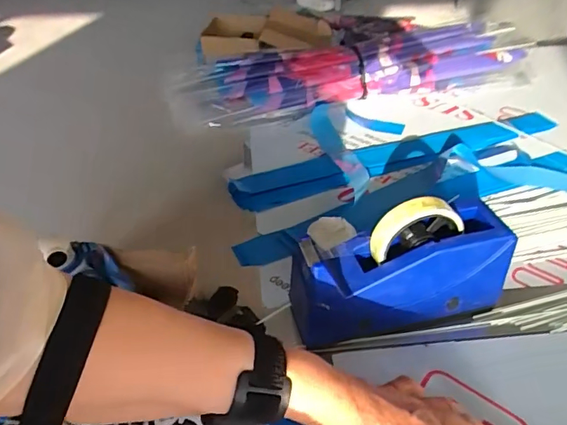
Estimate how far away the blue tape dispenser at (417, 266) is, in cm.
45.9
